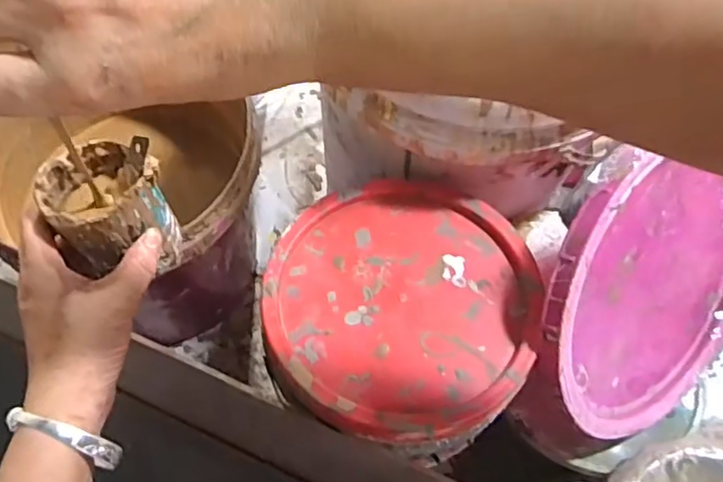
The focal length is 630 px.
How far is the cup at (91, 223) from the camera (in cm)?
38.8
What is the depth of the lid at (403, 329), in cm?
43.0
